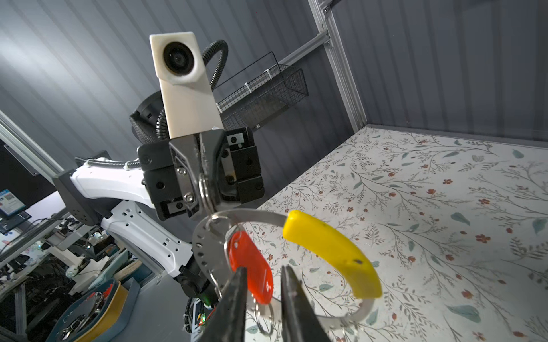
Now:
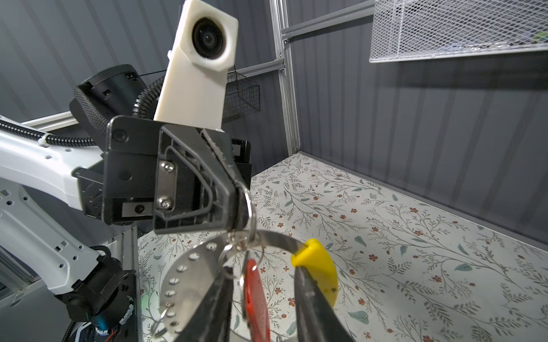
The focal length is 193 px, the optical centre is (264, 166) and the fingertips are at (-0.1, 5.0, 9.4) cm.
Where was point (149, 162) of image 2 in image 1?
[171, 171]
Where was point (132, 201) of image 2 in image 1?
[173, 201]
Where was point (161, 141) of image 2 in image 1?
[172, 153]
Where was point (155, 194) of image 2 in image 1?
[181, 193]
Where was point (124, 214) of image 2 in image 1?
[170, 211]
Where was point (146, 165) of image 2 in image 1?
[169, 174]
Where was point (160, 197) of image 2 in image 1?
[185, 194]
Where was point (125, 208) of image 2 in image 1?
[169, 207]
